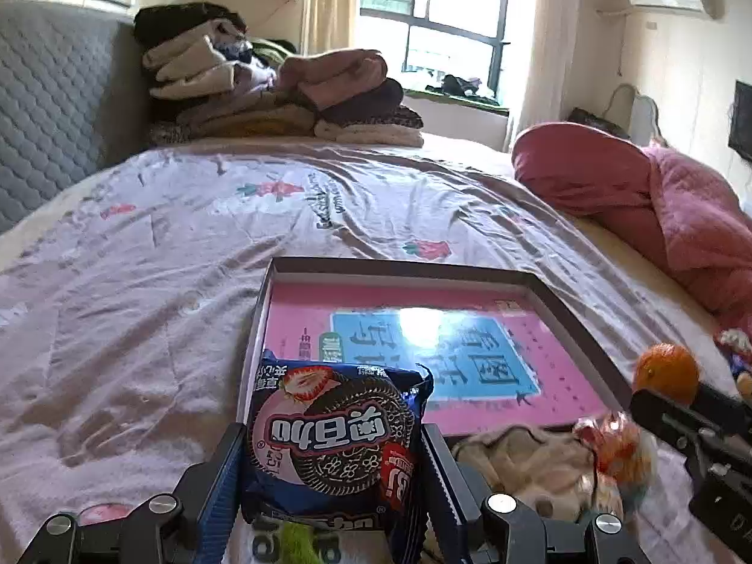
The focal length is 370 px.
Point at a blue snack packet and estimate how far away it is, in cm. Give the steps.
Position in the image: (334, 443)
Opposite edges: (245, 446), (419, 470)
Size in pixels = √((419 - 245)² + (470 - 446)²) = 176 px
Actual size ≈ 5.0 cm
Distance = focal length · actual size / size in pixels = 370 · 5.0 / 176 = 10.5 cm
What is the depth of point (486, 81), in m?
2.731
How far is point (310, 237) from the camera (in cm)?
47.0
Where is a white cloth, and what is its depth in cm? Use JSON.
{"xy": [538, 72], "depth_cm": 204.1}
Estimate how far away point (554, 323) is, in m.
0.344
